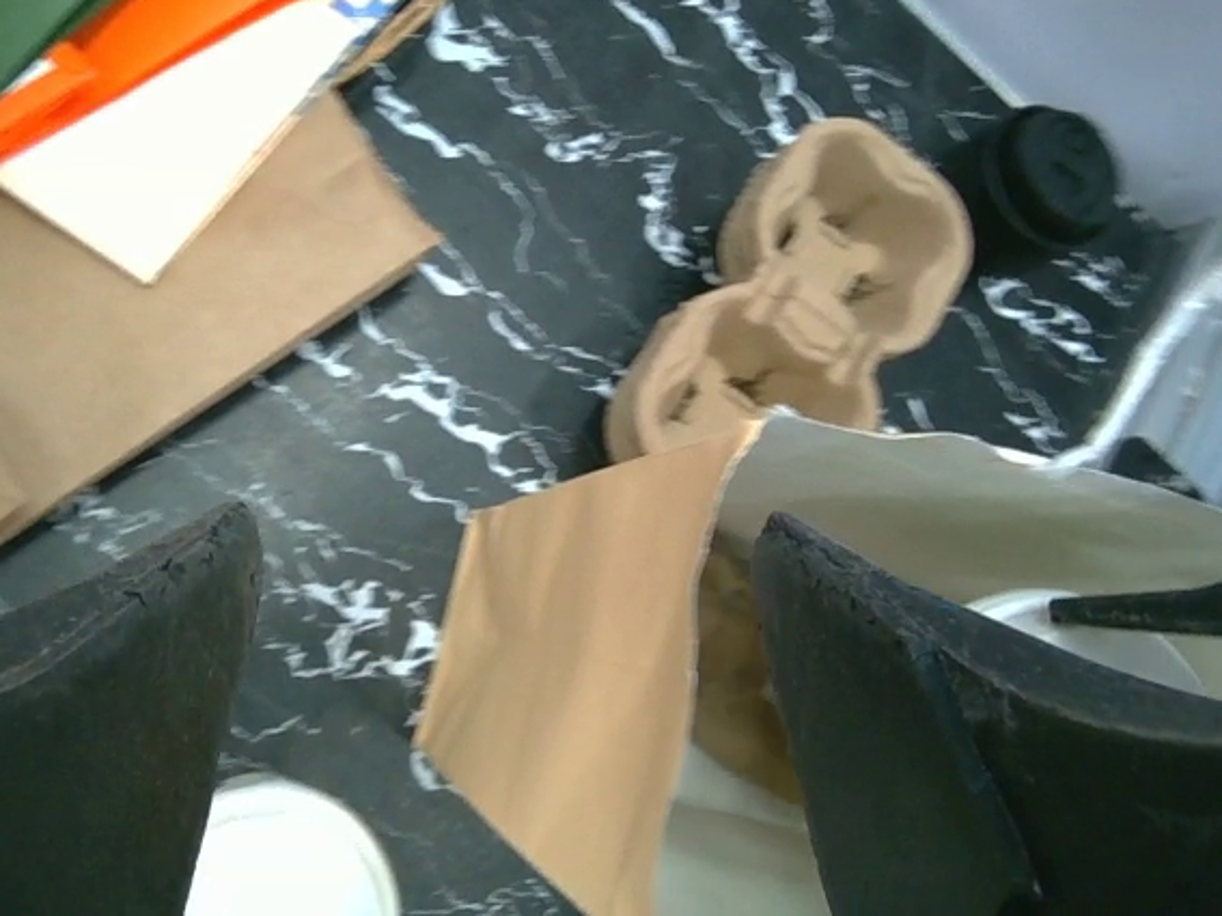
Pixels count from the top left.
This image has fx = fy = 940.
Prompt: How much distance separates the camera from the lid at (1057, 167)?
[A] 20.3 in
[B] 9.4 in
Response: A

Prompt: What does the lid at (1057, 167) measure across?
[A] 3.1 in
[B] 1.5 in
[C] 0.7 in
[D] 0.4 in
Response: A

Prompt: Give me the range from the camera to the brown paper bag at (87, 361).
[A] 14.6 in
[B] 8.6 in
Response: A

